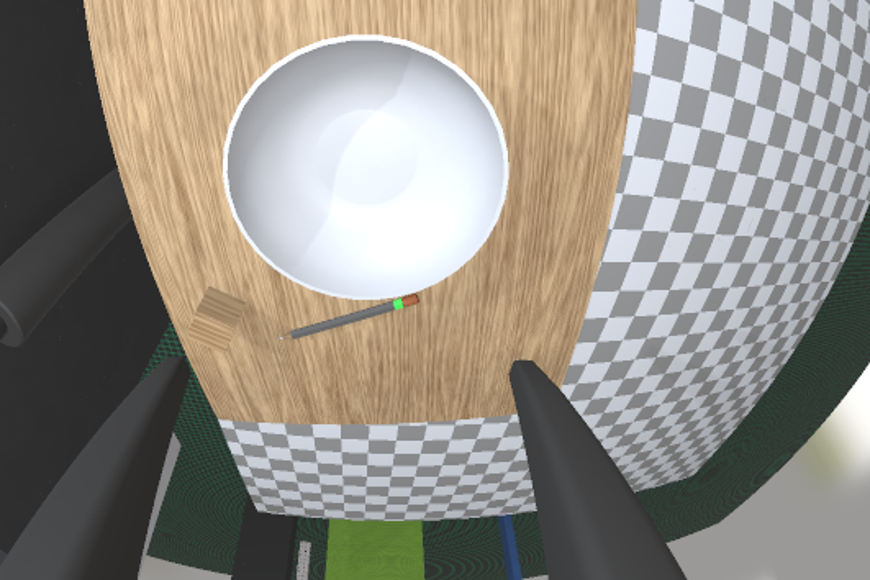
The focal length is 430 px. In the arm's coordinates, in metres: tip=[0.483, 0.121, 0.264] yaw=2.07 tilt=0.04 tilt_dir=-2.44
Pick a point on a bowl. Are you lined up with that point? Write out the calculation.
Bowl: pixel (366, 167)
Going straight down, the gripper lands at: (363, 159)
Error right in the image ≈ 0.001 m
Error up in the image ≈ -0.006 m
Image right, in the arm's axes = (cos(yaw), sin(yaw)) = (cos(2.07), sin(2.07)) = (-0.479, 0.878)
Image up, in the arm's axes = (-sin(yaw), cos(yaw)) = (-0.878, -0.479)
Move = error right × image right + error up × image up = 0.001 × (-0.479, 0.878) + (-0.006) × (-0.878, -0.479) = (0.005, 0.004) m
Goal = tip + move = (0.483, 0.121) + (0.005, 0.004) = (0.488, 0.125) m
Distance to move = √(0.005² + 0.004²) = 0.006 m
Lined up (within 0.02 m)? 0.006 < 0.02, so yes
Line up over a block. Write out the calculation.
Block: pixel (215, 320)
Going straight down, the gripper lands at: (363, 159)
Error right in the image ≈ -0.122 m
Error up in the image ≈ -0.121 m
Image right, in the arm's axes = (cos(yaw), sin(yaw)) = (cos(2.07), sin(2.07)) = (-0.479, 0.878)
Image up, in the arm's axes = (-sin(yaw), cos(yaw)) = (-0.878, -0.479)
Move = error right × image right + error up × image up = -0.122 × (-0.479, 0.878) + (-0.121) × (-0.878, -0.479) = (0.165, -0.049) m
Goal = tip + move = (0.483, 0.121) + (0.165, -0.049) = (0.648, 0.072) m
Distance to move = √(0.165² + (-0.049)²) = 0.172 m
Lined up before moving (within 0.02 m)? 0.172 ≥ 0.02, so no
